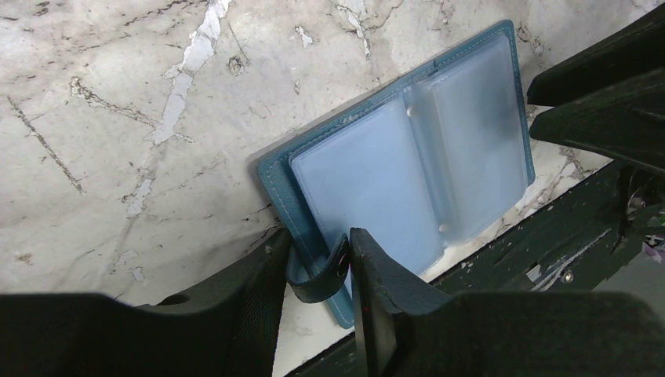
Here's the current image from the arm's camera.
### in the picture how much farther away the spot at (644,207) is than the spot at (185,305)
A rough figure will do.
24 centimetres

### Is the distance from the camera to the spot at (582,260) smaller than the distance from the camera to the spot at (494,162)? True or false?
false

### Any idea how far the spot at (644,207) is from the spot at (441,246)? A rough figure will do.
25 centimetres

### From the camera, how far is the spot at (441,246)? A rough figure will do.
19 centimetres

### What distance separates the spot at (49,259) from the camera? A rough figure will do.
11 centimetres

### How far do you reckon the spot at (49,259) is from the spot at (494,162)? A rough figure will do.
20 centimetres

